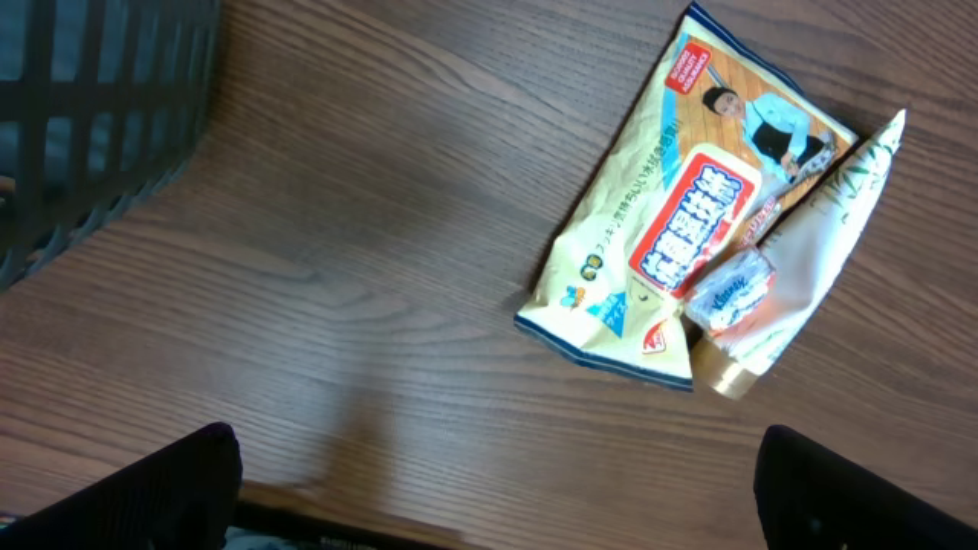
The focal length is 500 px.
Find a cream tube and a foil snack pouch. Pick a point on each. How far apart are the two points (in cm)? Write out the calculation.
Cream tube: at (806, 246), depth ≈ 33.2 cm
Foil snack pouch: at (728, 145), depth ≈ 32.3 cm
Difference in the image plane ≈ 8.7 cm
Depth difference = 33.2 - 32.3 = 0.9 cm
Straight-line distance = √(difference in the image plane² + depth difference²) = √(8.7² + 0.9²) = 8.7 cm
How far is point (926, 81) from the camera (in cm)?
33.8
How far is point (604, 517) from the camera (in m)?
0.437
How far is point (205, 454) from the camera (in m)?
0.086
